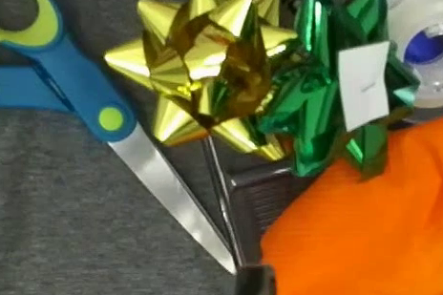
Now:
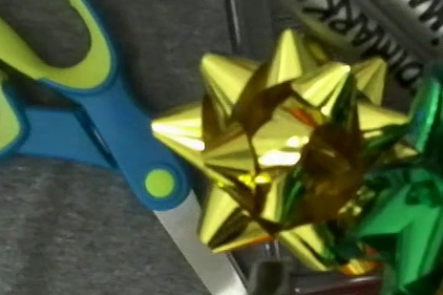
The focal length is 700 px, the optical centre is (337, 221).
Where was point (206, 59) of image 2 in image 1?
[141, 3]
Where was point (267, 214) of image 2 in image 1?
[202, 111]
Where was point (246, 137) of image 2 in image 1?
[179, 58]
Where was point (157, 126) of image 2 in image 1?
[108, 57]
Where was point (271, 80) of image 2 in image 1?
[192, 14]
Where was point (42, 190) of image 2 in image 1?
[12, 137]
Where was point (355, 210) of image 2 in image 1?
[268, 102]
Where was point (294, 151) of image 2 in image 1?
[215, 66]
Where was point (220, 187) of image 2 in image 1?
[164, 96]
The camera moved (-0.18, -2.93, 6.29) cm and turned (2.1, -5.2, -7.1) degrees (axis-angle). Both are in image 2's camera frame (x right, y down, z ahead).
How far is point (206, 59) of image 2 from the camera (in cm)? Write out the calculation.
Match in image 1: (141, 3)
Lens distortion: small
With the camera's turn undone = (141, 3) rotated by (-2.1, 5.2, 7.1) degrees = (235, 17)
Parallax in y = 17 - 59 = -42 px
Pixels from centre = 17 - 221 = -204 px
Depth = (focal length * move down - pixels from centre * move ahead) / parallax = (700 * (-2.93) - (-204) * 6.29) / (-42) = (-2051 - (-1283.16)) / (-42) = -767.84 / (-42) = 18.3 cm
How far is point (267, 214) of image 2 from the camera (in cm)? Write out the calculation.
Match in image 1: (202, 111)
Lens distortion: small
With the camera's turn undone = (202, 111) rotated by (-2.1, 5.2, 7.1) degrees = (280, 127)
Parallax in y = 127 - 214 = -87 px
Pixels from centre = 127 - 221 = -94 px
Depth = (focal length * move down - pixels from centre * move ahead) / parallax = (700 * (-2.93) - (-94) * 6.29) / (-87) = (-2051 - (-591.26)) / (-87) = -1459.74 / (-87) = 16.8 cm
